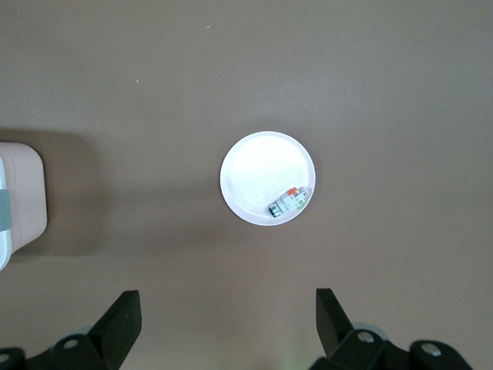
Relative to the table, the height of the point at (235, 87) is 0.0 cm.
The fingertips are 43.9 cm off the table.
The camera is 59.1 cm above the table.
